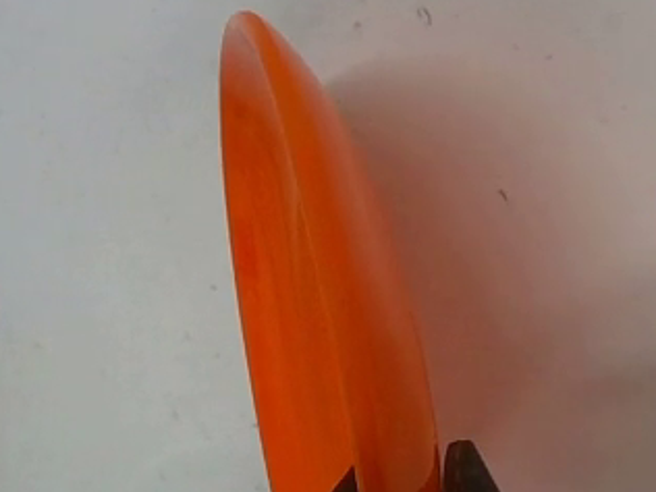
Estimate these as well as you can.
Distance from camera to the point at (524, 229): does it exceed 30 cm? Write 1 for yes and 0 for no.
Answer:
0
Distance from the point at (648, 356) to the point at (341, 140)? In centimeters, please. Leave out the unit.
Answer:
8.3
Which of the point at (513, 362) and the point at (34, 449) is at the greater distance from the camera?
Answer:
point at (34, 449)
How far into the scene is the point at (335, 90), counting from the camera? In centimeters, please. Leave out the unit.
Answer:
20.8
